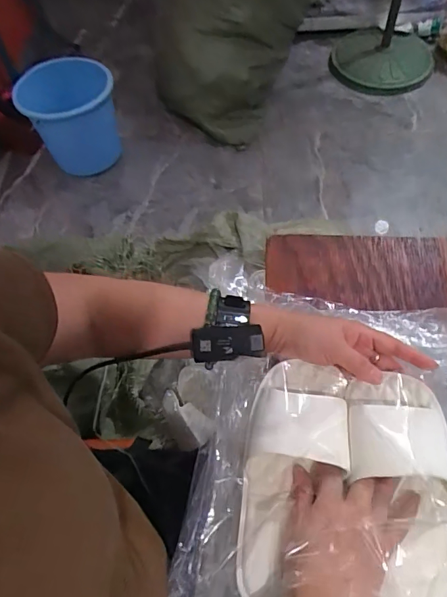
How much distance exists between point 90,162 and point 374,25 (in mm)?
1249

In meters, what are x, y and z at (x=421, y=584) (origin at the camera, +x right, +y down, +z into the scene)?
(0.170, 0.245, 0.355)

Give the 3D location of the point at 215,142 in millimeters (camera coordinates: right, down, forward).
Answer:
(-26, -563, 1573)

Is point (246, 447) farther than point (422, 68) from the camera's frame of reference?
No

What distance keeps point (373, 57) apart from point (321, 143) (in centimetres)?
44.7

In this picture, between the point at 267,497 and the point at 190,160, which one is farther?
the point at 190,160

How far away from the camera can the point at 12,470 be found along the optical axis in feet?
0.79

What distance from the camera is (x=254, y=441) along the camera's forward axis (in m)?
0.40

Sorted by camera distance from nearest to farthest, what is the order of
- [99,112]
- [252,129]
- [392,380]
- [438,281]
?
[392,380], [438,281], [99,112], [252,129]

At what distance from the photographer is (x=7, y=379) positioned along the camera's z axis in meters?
0.27

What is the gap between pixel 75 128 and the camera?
4.594 feet

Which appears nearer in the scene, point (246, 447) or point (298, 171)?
point (246, 447)

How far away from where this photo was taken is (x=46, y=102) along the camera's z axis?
137.8 centimetres

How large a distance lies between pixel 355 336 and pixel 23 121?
5.097 feet

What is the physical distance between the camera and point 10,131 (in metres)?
1.62

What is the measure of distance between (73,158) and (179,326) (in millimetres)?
1290

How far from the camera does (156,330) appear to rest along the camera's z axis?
450mm

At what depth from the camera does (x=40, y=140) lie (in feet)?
5.18

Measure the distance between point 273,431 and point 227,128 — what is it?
1394 millimetres

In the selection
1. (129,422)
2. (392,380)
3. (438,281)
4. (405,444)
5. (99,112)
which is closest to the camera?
(405,444)

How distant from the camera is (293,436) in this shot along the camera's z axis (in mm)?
391

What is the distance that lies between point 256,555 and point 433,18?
6.918 feet

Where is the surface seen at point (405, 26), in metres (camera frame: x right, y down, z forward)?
(0.760, -1.128, 1.797)
